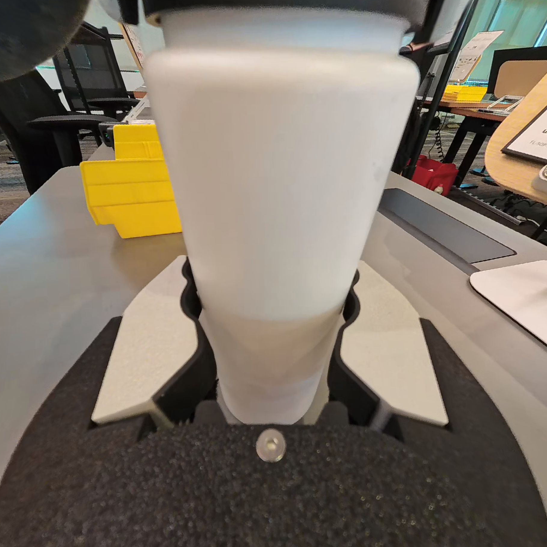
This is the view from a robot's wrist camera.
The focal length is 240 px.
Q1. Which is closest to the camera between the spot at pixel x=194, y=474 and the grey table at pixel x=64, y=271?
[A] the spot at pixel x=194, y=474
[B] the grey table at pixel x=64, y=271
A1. A

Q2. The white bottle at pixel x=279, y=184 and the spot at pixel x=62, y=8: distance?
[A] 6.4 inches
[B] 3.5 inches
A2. A

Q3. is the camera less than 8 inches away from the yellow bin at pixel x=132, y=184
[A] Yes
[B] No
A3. B

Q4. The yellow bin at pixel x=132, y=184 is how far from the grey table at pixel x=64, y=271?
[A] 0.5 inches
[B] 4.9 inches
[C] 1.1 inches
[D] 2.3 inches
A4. B

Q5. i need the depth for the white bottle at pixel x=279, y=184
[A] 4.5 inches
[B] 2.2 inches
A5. B

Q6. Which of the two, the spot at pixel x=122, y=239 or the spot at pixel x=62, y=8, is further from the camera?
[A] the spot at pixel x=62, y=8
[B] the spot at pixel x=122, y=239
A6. B

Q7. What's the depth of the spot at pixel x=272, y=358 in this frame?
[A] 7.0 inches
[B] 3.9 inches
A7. B

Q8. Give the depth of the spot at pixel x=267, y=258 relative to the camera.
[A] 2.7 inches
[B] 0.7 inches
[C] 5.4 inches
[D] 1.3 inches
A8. A

